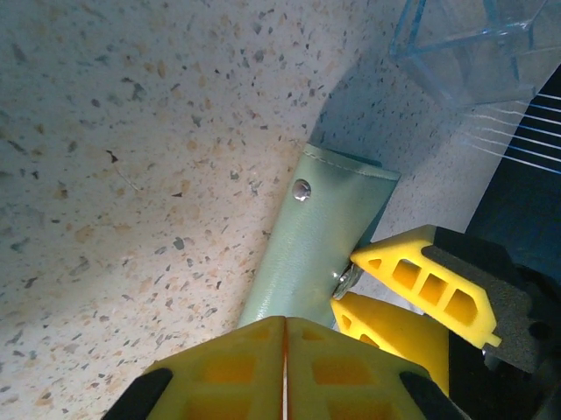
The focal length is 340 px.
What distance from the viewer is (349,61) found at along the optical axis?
12.6 cm

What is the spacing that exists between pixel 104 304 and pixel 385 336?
0.368ft

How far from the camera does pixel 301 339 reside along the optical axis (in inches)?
2.96

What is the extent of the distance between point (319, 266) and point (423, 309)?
0.145 feet

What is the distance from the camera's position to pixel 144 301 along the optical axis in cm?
10.0

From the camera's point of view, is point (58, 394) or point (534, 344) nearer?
point (58, 394)

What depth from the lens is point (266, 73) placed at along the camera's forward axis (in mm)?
98

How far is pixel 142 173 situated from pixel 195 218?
23 millimetres

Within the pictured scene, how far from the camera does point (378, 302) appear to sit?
0.171 meters

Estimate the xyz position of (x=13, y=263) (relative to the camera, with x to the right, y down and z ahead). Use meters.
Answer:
(-0.055, 0.011, 0.069)

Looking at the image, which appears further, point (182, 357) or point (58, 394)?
point (58, 394)

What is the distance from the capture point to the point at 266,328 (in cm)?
8.1

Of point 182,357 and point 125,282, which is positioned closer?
point 182,357

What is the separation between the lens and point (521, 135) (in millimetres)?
579

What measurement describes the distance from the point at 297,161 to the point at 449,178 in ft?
0.814

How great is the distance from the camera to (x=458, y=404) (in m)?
0.125

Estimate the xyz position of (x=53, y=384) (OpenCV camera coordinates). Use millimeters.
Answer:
(-59, 46, 88)

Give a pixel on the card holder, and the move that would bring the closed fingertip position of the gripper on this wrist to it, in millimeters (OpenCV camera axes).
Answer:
(311, 236), offset (10, -25, 29)
